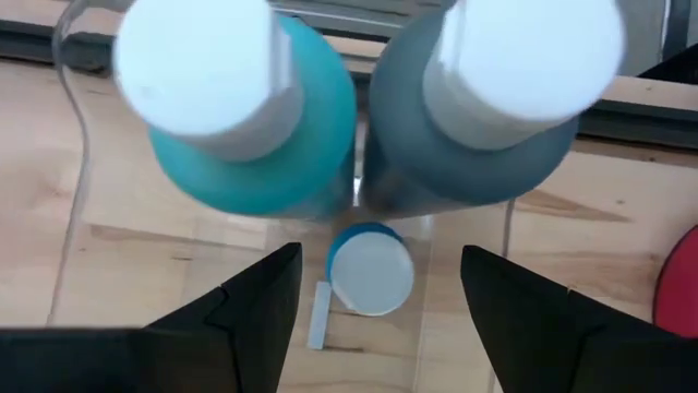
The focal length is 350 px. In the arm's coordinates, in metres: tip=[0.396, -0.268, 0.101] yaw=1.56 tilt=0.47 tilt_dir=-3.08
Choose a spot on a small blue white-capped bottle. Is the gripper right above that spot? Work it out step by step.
Small blue white-capped bottle: pixel (370, 268)
Going straight down, the gripper lands at: (382, 257)
Gap right in the picture ≈ -0.004 m
Gap up in the picture ≈ -0.004 m
Picture right, in the arm's axes = (cos(yaw), sin(yaw)) = (cos(1.56), sin(1.56)) = (0.011, 1.000)
Picture up, in the arm's axes = (-sin(yaw), cos(yaw)) = (-1.000, 0.011)
Move = gap right × picture right + gap up × picture up = -0.004 × (0.011, 1.000) + (-0.004) × (-1.000, 0.011) = (0.004, -0.004) m
New position = tip + move = (0.396, -0.268) + (0.004, -0.004) = (0.400, -0.272) m
Distance to move = √(0.004² + (-0.004)²) = 0.006 m
Lined up (within 0.02 m)? 0.006 < 0.02, so yes
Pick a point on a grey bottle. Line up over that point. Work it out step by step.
Grey bottle: pixel (480, 132)
Going straight down, the gripper lands at: (382, 257)
Gap right in the picture ≈ 0.016 m
Gap up in the picture ≈ 0.025 m
Picture right, in the arm's axes = (cos(yaw), sin(yaw)) = (cos(1.56), sin(1.56)) = (0.011, 1.000)
Picture up, in the arm's axes = (-sin(yaw), cos(yaw)) = (-1.000, 0.011)
Move = gap right × picture right + gap up × picture up = 0.016 × (0.011, 1.000) + 0.025 × (-1.000, 0.011) = (-0.025, 0.016) m
New position = tip + move = (0.396, -0.268) + (-0.025, 0.016) = (0.371, -0.252) m
Distance to move = √((-0.025)² + 0.016²) = 0.030 m
Already lined up (within 0.02 m)? 0.030 ≥ 0.02, so no
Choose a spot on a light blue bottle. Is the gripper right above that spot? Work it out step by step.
Light blue bottle: pixel (257, 132)
Going straight down, the gripper lands at: (382, 257)
Gap right in the picture ≈ -0.024 m
Gap up in the picture ≈ 0.024 m
Picture right, in the arm's axes = (cos(yaw), sin(yaw)) = (cos(1.56), sin(1.56)) = (0.011, 1.000)
Picture up, in the arm's axes = (-sin(yaw), cos(yaw)) = (-1.000, 0.011)
Move = gap right × picture right + gap up × picture up = -0.024 × (0.011, 1.000) + 0.024 × (-1.000, 0.011) = (-0.024, -0.024) m
New position = tip + move = (0.396, -0.268) + (-0.024, -0.024) = (0.372, -0.292) m
Distance to move = √((-0.024)² + (-0.024)²) = 0.034 m
Lined up (within 0.02 m)? 0.034 ≥ 0.02, so no
